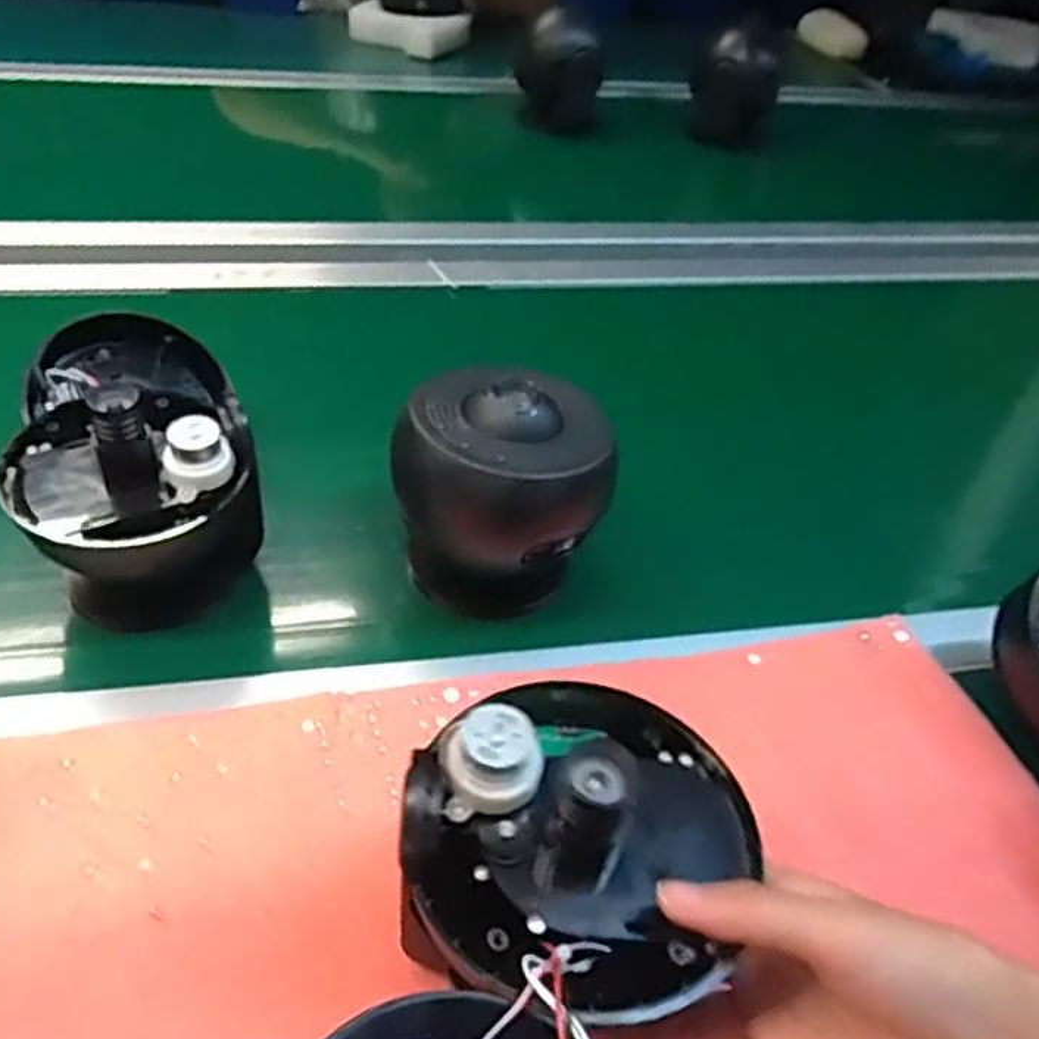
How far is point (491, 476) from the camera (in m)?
0.426
